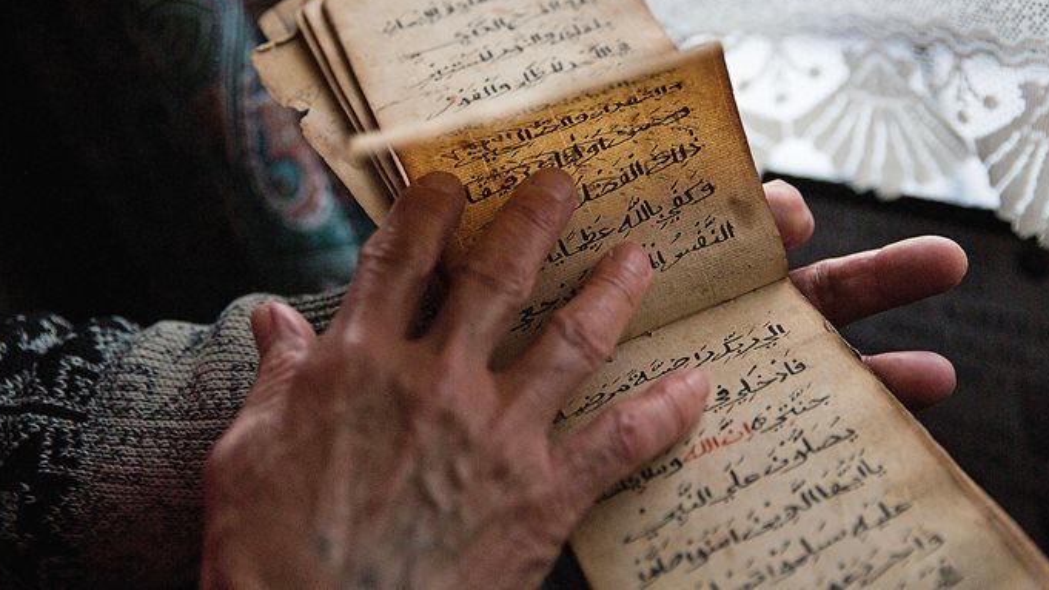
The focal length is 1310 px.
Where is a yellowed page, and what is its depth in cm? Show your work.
Pixel: (630, 187)
Edges: (399, 156), (766, 205)
Size in pixels = √((766 - 399)² + (205 - 156)²) = 370 px
Real size ≈ 11.5 cm
Distance from the camera = focal length · real size / size in pixels = 1310 · 11.5 / 370 = 40.7 cm
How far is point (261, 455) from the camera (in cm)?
36.5
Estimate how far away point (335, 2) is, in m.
0.430
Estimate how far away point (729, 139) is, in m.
0.412
